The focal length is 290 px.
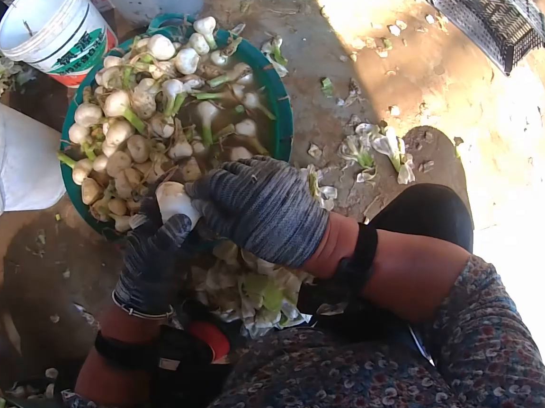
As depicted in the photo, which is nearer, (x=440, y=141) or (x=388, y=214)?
(x=388, y=214)

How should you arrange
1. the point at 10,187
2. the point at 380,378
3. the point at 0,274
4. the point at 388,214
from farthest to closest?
the point at 0,274 > the point at 10,187 > the point at 388,214 > the point at 380,378

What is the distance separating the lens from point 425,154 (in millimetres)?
740

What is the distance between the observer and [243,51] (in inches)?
22.90

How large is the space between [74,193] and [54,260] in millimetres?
326

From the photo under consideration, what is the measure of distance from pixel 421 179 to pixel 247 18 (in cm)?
69.2

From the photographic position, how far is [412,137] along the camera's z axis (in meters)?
0.74

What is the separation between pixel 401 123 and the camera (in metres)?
0.75

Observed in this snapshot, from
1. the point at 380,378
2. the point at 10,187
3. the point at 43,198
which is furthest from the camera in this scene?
the point at 43,198

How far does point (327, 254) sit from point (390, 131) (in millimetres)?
597

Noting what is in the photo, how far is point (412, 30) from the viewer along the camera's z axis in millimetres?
772

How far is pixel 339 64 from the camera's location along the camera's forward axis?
2.470ft

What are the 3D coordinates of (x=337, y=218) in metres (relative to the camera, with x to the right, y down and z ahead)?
(0.064, 0.014, 0.279)

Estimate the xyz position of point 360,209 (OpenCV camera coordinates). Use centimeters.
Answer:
(23.2, 1.6, 73.9)

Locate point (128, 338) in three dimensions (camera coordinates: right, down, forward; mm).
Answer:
(-149, 150, 263)

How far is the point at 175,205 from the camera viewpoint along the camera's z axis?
0.888 feet

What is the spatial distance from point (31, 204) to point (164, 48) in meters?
0.55

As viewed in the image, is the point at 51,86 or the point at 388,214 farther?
the point at 51,86

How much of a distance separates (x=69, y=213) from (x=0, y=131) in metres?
0.38

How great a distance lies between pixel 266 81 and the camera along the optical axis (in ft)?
1.95

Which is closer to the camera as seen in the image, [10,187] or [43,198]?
[10,187]

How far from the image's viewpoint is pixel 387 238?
0.899 ft

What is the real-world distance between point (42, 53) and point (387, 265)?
83.6cm
